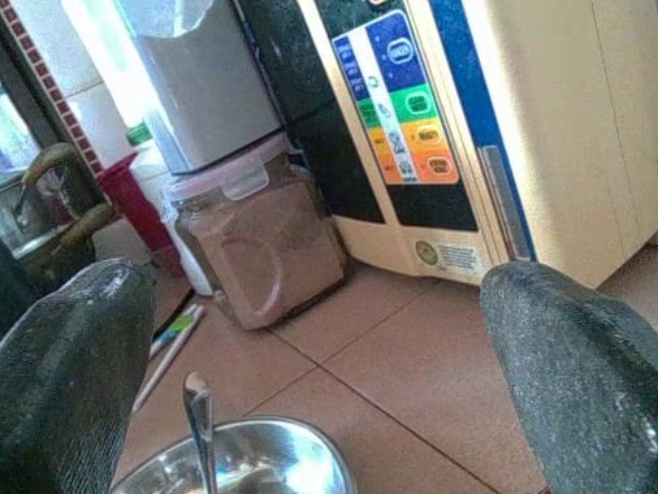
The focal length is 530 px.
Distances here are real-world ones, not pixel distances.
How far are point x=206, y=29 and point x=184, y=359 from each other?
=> 28.6cm
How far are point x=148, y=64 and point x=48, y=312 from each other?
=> 37.4cm
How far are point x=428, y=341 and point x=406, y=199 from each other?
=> 9.6cm
